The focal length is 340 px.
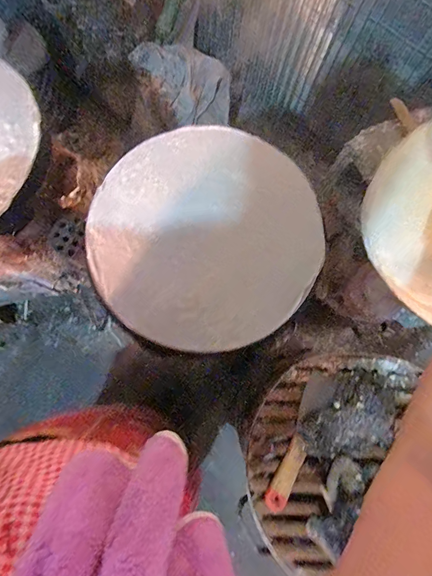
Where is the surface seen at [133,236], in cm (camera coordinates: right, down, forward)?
(-13.2, -8.3, 54.0)

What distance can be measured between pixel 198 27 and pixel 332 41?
2.064 feet

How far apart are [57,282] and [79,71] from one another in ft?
3.308

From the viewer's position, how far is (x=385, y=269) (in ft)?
1.840

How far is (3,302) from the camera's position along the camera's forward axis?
3.996ft

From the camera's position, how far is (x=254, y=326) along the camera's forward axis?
1.717ft

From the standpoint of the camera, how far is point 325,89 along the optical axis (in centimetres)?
127.4

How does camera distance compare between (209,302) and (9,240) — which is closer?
(209,302)

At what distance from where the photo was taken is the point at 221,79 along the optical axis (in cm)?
130.5

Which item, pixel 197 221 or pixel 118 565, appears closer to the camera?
pixel 118 565

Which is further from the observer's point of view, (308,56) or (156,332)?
(308,56)

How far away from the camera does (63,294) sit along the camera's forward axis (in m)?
1.354

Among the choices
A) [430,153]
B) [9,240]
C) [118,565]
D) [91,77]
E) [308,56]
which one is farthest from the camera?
[91,77]

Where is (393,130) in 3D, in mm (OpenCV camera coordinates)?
(346, -308, 647)

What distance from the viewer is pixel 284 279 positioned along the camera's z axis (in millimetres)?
537

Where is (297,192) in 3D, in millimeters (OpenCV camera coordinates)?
(131, -154, 540)

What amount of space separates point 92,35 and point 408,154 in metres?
1.311

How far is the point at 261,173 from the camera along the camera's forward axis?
536 millimetres

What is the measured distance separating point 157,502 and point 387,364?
1.737 ft

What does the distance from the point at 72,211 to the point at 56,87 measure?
1.023 meters

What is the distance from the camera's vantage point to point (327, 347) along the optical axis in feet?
2.086

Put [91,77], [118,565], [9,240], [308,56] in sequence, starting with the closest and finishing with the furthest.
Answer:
[118,565], [9,240], [308,56], [91,77]

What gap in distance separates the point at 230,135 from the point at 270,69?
1116 millimetres
